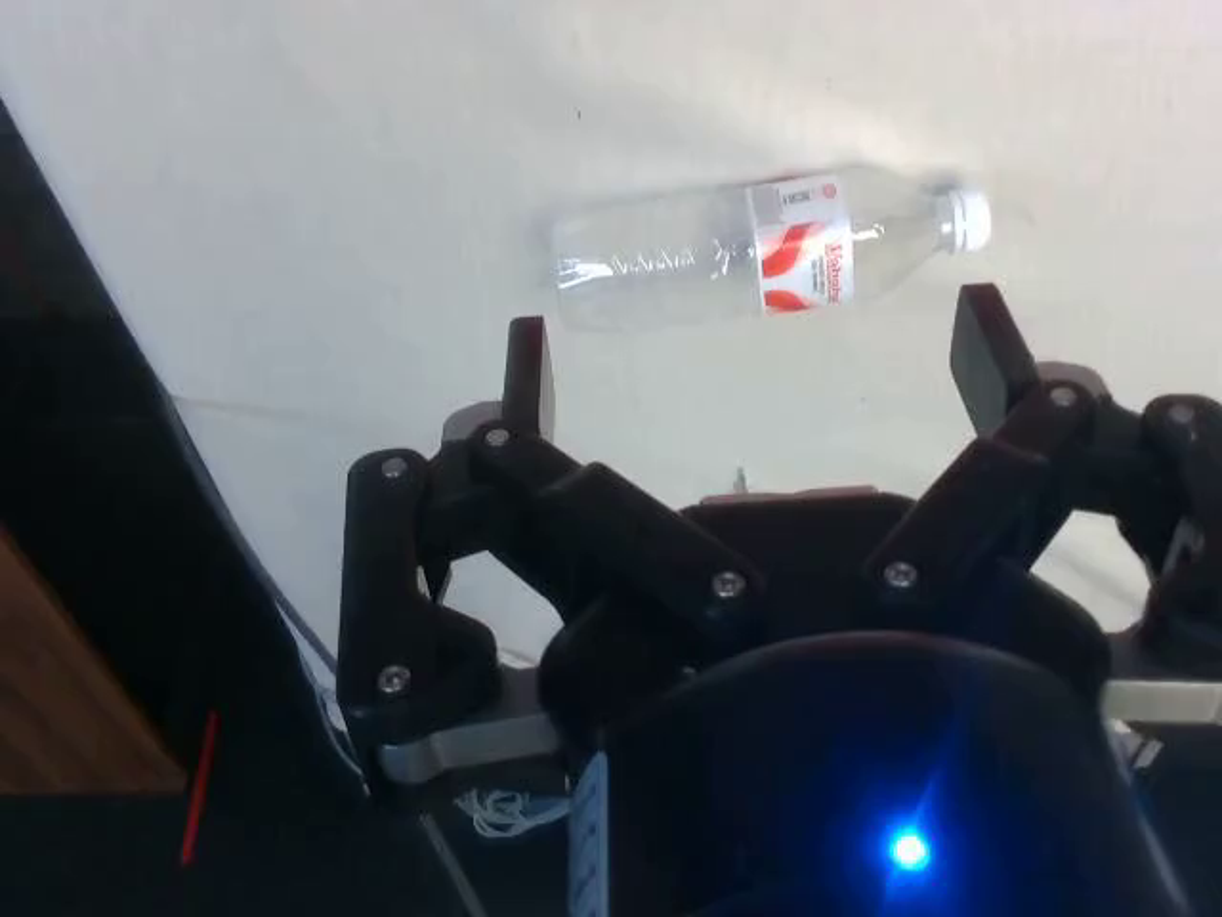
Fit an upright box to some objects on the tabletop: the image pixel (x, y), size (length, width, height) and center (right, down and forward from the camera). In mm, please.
1. clear plastic bottle: [806, 243]; [238, 92, 64]; [81, -100, 636] mm

